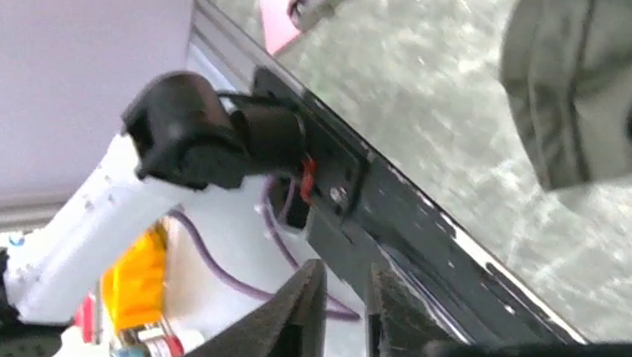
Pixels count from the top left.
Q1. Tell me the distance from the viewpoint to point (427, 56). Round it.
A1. 0.38 m

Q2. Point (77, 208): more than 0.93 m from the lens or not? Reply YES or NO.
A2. NO

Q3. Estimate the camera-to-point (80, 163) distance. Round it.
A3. 0.76 m

